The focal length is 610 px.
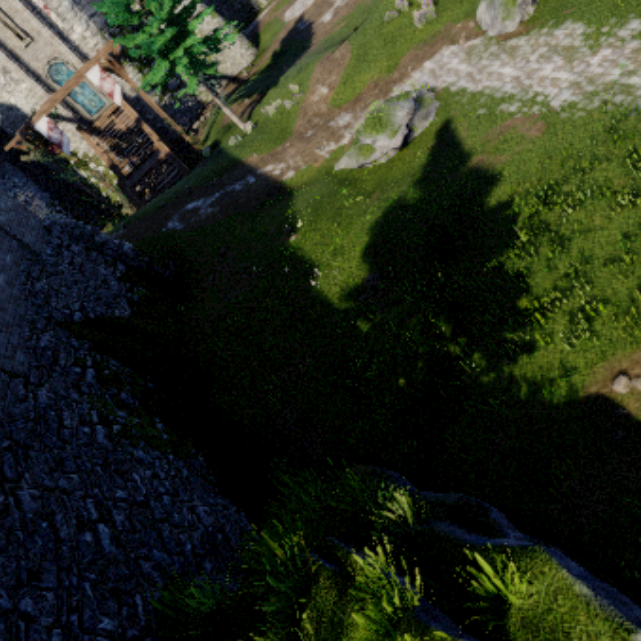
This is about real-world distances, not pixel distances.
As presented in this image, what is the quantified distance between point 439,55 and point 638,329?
57.0 feet

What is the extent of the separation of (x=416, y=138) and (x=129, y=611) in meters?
16.7

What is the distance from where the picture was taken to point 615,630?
521cm

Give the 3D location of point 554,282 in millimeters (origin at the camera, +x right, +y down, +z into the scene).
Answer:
(4899, -805, 12107)

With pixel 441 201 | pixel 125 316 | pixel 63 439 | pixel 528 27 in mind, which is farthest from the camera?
pixel 528 27

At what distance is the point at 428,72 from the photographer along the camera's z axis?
76.2 feet

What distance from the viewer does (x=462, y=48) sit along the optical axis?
2251cm

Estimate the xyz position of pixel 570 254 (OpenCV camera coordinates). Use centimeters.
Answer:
(531, -142, 1229)

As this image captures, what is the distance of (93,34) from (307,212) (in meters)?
28.2

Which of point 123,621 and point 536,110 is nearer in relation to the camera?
point 123,621

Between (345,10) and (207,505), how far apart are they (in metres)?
34.5

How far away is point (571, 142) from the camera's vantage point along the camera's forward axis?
14.5 metres

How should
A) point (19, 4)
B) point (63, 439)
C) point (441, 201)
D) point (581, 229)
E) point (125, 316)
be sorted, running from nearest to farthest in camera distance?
point (63, 439)
point (581, 229)
point (441, 201)
point (125, 316)
point (19, 4)

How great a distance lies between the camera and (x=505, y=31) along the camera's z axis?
20725mm

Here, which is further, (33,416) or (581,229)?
(581,229)

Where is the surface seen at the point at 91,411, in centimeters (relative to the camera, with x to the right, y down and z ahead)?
(-431, 170, 1218)

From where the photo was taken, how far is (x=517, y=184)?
15.0m

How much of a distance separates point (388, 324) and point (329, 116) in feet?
53.1

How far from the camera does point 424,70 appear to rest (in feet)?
77.4

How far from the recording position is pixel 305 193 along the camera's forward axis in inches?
875

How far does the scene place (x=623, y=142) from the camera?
13253 millimetres

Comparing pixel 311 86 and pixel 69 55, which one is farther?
pixel 69 55

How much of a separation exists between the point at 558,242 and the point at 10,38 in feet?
126
